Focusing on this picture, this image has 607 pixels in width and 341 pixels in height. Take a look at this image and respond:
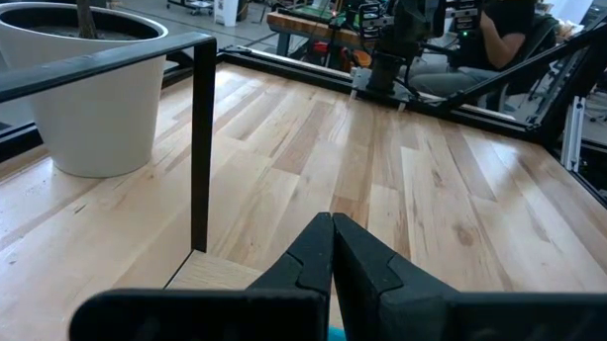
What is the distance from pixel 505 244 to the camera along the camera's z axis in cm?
36.4

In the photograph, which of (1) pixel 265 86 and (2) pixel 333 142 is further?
(1) pixel 265 86

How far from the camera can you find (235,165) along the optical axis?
395 millimetres

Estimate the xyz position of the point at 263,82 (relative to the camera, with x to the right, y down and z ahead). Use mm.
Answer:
(-84, -187, 682)

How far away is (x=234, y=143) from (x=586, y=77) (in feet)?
2.24

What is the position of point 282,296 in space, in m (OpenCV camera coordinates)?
(-0.002, 0.014, 0.035)

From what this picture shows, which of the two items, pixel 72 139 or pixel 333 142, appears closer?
pixel 72 139

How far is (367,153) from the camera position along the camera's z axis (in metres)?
0.49

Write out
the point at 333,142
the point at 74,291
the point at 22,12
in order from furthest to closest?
the point at 333,142 → the point at 22,12 → the point at 74,291

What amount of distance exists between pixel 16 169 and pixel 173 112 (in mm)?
210

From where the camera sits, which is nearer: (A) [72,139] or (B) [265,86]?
(A) [72,139]

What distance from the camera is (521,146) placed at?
652 mm

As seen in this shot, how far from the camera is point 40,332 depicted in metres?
0.20

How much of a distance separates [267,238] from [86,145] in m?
0.19

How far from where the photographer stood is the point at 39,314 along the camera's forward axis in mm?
205

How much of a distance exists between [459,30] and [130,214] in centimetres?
53.0

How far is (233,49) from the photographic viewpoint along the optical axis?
78.4 centimetres

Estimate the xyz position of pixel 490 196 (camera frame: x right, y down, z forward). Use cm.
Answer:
(26.8, 3.7, 45.5)

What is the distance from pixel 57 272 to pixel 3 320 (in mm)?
39

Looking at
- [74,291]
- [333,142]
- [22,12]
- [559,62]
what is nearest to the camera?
[74,291]

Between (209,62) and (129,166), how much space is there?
234 mm

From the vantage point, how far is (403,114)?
2.252 feet

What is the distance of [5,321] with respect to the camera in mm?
198
